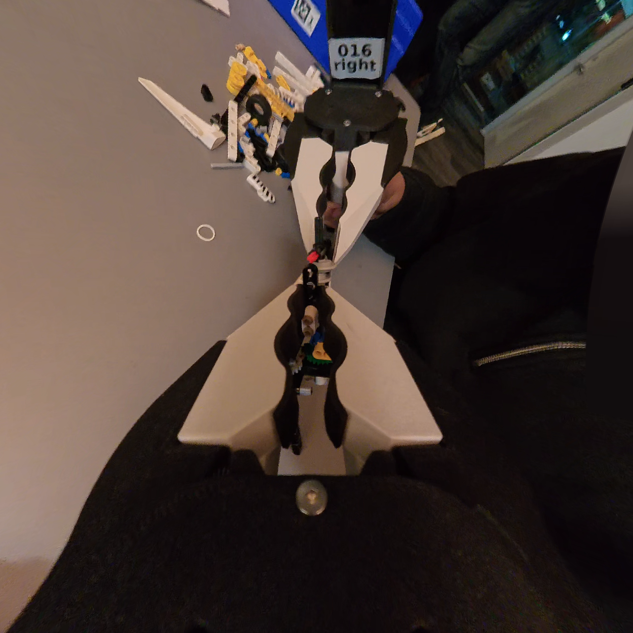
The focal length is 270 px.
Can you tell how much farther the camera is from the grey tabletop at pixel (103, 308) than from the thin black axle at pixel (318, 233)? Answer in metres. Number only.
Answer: 0.047
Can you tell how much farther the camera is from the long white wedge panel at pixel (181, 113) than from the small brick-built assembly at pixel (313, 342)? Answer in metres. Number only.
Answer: 0.134
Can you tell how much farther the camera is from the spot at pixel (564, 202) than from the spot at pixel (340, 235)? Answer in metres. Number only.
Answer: 0.093
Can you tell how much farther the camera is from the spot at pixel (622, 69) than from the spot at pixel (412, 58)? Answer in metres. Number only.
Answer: 0.413
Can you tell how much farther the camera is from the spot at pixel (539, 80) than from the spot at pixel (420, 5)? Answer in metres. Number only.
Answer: 1.505
